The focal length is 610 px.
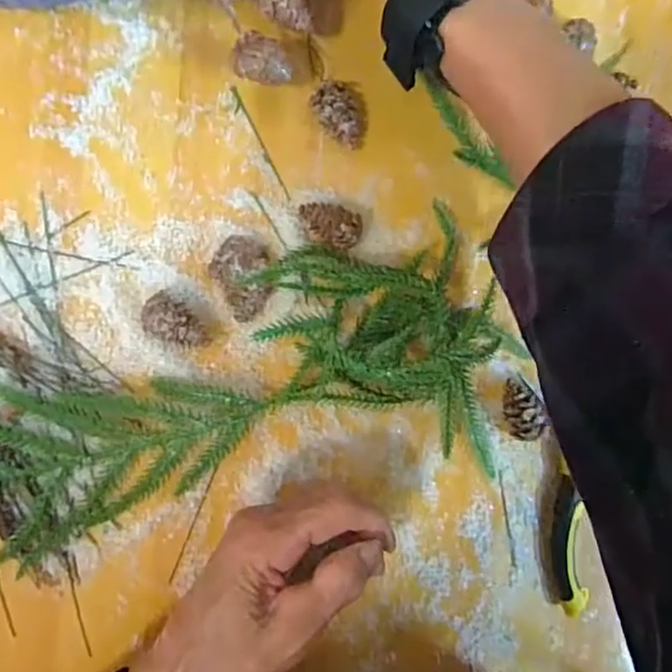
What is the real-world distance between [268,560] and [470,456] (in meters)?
0.15

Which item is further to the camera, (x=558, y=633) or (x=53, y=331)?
(x=558, y=633)

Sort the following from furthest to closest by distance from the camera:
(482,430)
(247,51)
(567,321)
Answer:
(482,430) > (247,51) > (567,321)

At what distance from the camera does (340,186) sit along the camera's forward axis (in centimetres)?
34.4

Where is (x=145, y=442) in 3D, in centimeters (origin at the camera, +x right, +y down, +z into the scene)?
(-10.1, 5.7, 32.3)

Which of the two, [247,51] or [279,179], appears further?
[279,179]

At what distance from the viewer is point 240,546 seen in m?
0.27

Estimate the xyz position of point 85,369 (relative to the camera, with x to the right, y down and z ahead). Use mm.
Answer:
(-131, 18, 319)

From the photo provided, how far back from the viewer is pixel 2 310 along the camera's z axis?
0.31 m

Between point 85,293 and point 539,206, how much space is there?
22.8 cm

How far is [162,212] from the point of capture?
12.89 inches

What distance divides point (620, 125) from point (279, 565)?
228 mm

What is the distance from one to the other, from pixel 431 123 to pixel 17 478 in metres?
0.29

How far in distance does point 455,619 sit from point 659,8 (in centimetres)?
39.4

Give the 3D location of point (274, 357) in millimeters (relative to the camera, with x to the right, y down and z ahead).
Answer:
(-34, 12, 338)

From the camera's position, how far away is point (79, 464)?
0.32 meters

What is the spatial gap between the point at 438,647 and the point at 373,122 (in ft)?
1.01

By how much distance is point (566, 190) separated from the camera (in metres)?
0.24

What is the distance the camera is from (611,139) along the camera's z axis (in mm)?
231

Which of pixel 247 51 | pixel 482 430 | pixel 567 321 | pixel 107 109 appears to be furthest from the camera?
pixel 482 430

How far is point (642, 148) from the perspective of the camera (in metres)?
0.23

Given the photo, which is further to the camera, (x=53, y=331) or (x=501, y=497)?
(x=501, y=497)

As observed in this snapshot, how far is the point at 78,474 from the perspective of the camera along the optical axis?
319 millimetres
